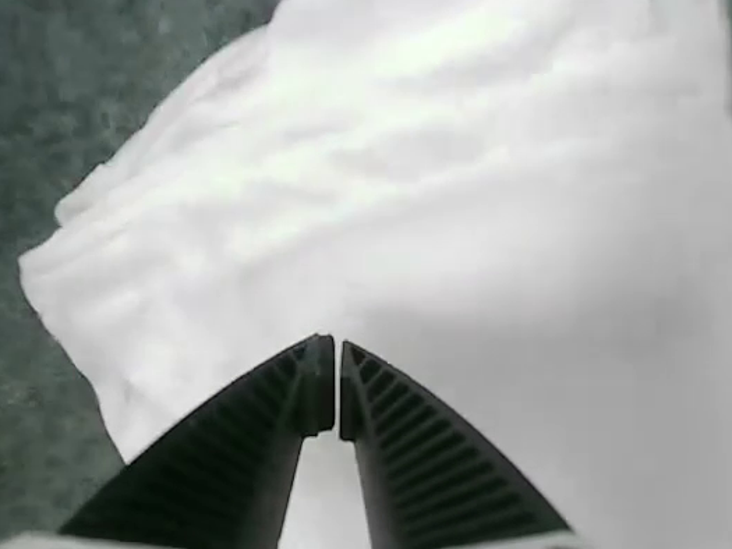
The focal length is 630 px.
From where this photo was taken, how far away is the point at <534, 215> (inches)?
About 5.5 inches
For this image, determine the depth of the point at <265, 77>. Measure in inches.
About 5.3 inches
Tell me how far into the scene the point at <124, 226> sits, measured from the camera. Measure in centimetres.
About 14.0 centimetres
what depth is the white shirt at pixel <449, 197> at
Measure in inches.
About 5.5 inches
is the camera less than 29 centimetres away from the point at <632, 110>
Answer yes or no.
Yes
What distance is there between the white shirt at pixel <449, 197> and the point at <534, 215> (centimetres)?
About 2.0 centimetres
